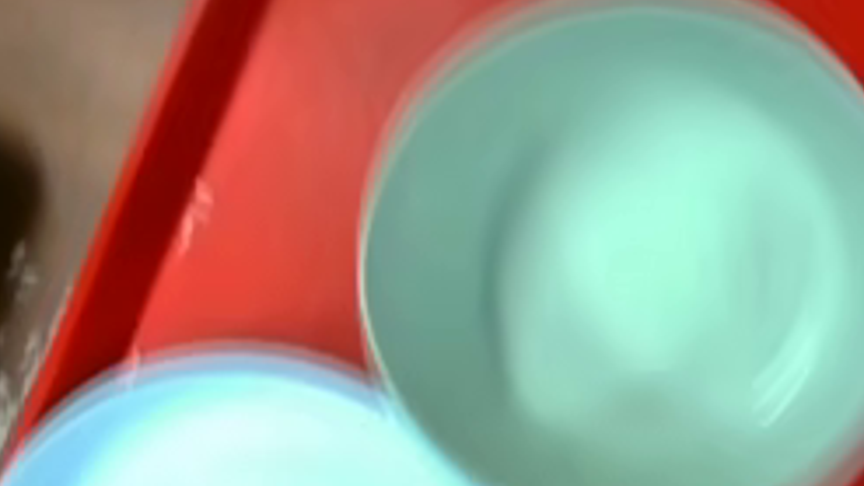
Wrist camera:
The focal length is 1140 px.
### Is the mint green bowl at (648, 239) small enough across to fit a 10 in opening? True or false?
True.

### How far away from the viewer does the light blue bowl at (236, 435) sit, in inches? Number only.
12.5

